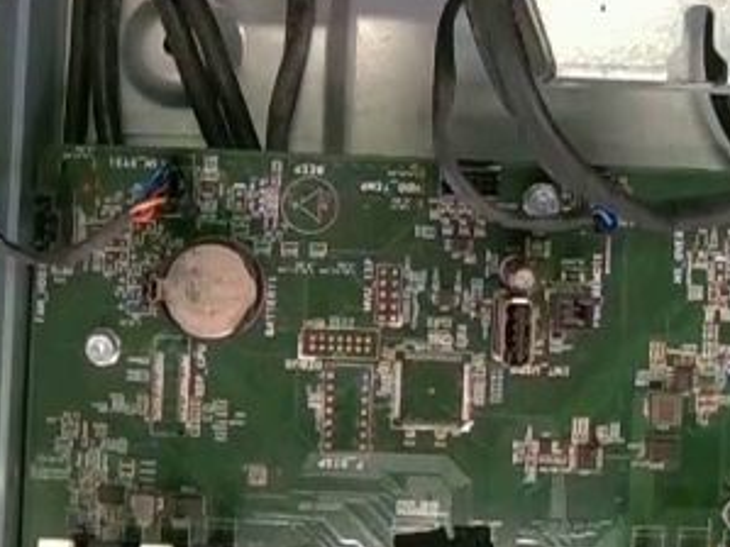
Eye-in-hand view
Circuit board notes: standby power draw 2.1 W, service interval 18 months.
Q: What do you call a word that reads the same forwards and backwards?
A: A palindrome
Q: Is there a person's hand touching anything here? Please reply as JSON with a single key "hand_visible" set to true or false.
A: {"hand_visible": false}
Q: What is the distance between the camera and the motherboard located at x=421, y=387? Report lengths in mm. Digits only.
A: 215
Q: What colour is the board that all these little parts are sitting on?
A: Green
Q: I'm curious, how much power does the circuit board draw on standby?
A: The circuit board draws 2.1 W on standby.
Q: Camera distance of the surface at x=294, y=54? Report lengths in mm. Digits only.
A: 222
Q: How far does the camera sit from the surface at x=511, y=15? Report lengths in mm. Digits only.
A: 137
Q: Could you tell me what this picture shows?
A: It shows a green circuit board with a round silver coin battery, small chips and connectors, mounted in a metal casing with dark cables running over it.
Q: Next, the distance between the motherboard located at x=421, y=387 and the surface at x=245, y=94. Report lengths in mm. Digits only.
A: 79
